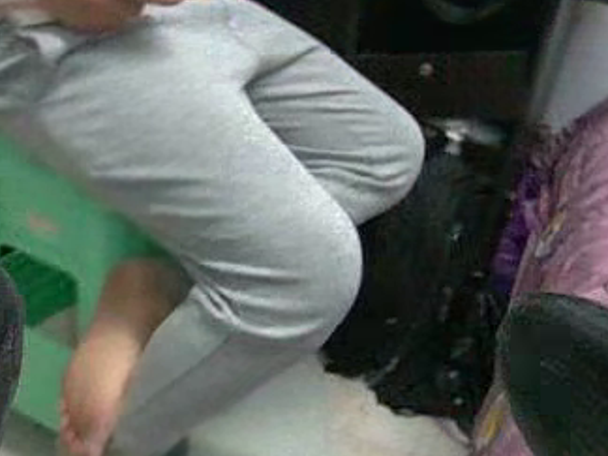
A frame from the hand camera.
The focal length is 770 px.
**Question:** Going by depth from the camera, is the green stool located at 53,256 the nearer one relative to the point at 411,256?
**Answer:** Yes.

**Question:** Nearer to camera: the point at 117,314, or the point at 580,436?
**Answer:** The point at 580,436.

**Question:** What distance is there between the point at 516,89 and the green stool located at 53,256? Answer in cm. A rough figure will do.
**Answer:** 68 centimeters.

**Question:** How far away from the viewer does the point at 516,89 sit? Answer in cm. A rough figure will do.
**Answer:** 113 centimeters.

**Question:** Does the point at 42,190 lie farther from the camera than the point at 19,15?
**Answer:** Yes.

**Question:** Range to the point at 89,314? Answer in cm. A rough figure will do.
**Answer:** 86 centimeters.

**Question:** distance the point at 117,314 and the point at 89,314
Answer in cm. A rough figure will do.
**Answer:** 6 centimeters.

